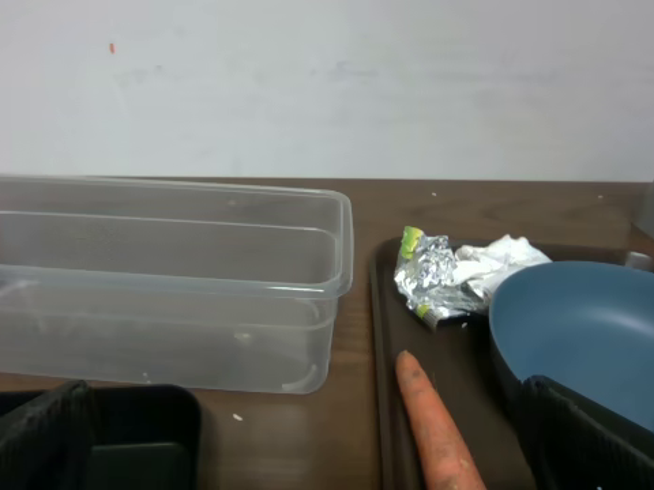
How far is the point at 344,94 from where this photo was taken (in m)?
0.569

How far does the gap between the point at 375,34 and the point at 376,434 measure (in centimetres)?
45.2

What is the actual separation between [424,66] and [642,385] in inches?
16.25

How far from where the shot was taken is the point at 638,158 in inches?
25.29

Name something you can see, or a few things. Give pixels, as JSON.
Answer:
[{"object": "empty clear tub", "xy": [113, 278]}]

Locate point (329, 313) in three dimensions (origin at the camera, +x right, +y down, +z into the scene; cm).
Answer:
(0.1, 4.0, 26.1)

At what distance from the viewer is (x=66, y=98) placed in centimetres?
54.8

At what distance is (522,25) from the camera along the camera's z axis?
0.540 meters

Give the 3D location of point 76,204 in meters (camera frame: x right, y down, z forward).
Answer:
(-0.212, -0.034, 0.363)

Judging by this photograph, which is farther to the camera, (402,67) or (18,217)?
(402,67)

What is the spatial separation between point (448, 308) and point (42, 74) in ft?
1.805

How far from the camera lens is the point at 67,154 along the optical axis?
1.919ft

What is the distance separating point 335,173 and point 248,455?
431 mm

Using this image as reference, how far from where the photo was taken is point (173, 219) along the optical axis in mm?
365

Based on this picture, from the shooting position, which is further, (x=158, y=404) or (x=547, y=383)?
(x=158, y=404)

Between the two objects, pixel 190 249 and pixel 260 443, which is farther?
pixel 190 249

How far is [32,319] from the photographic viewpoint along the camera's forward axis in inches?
10.56

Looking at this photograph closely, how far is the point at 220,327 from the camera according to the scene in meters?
0.265
